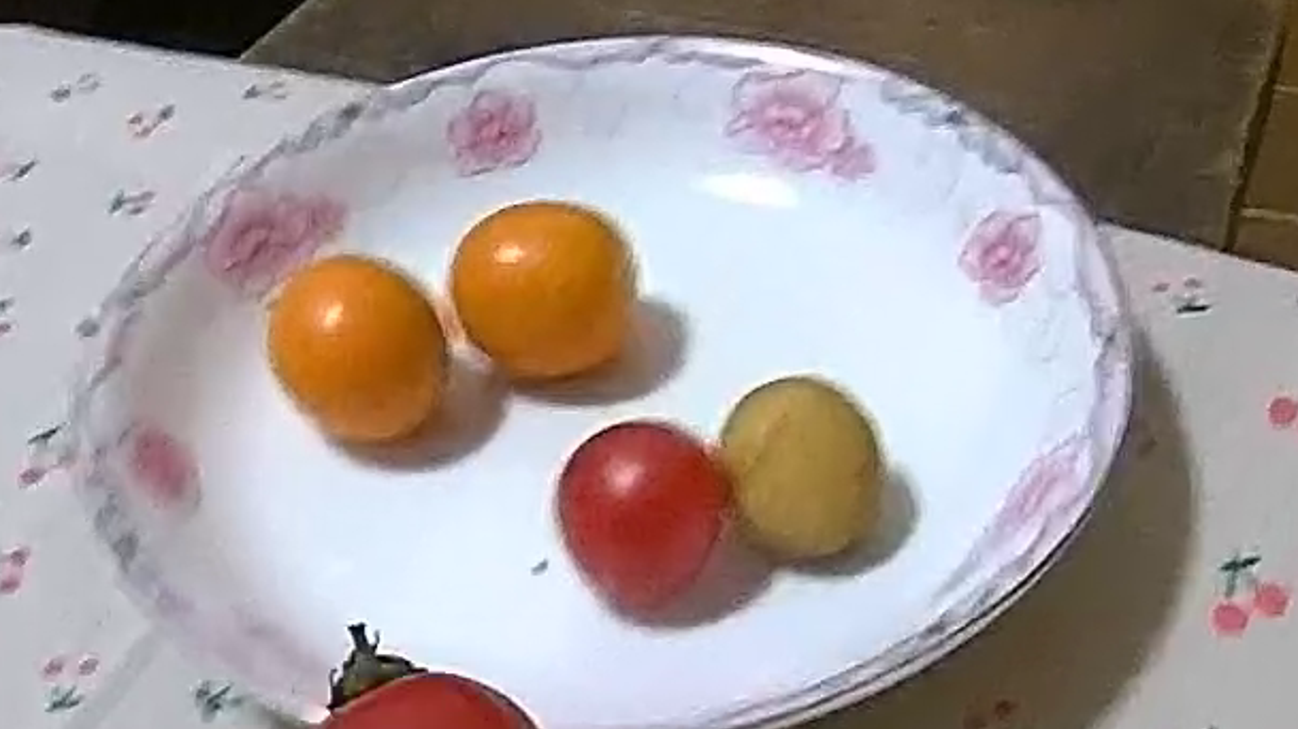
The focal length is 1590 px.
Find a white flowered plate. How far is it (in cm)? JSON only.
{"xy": [840, 114], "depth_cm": 31.8}
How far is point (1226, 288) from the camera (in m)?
0.29
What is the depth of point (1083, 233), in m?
0.27
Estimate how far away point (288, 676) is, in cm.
23.5
